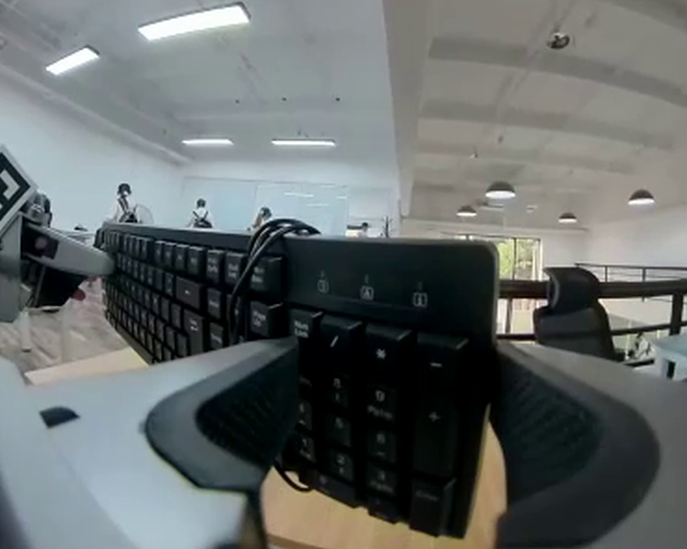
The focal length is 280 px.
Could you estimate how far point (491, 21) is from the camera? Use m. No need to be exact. 1.9 metres.
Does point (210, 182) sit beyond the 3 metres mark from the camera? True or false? True.
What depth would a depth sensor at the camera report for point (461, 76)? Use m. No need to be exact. 3.0 metres.
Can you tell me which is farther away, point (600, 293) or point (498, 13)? Point (498, 13).
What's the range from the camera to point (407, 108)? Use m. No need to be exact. 1.7 metres.
